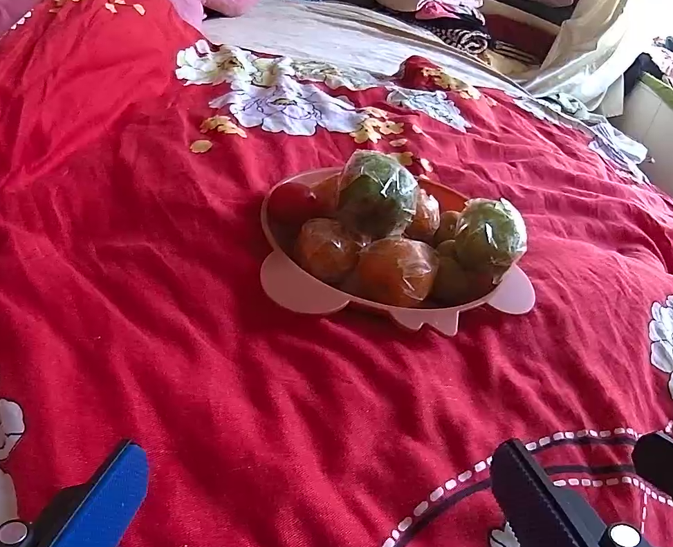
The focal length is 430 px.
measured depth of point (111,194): 24.9 cm
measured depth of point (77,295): 17.7 cm
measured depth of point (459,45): 148.9 cm
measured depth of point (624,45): 131.1 cm
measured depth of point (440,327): 20.4 cm
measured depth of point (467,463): 16.5 cm
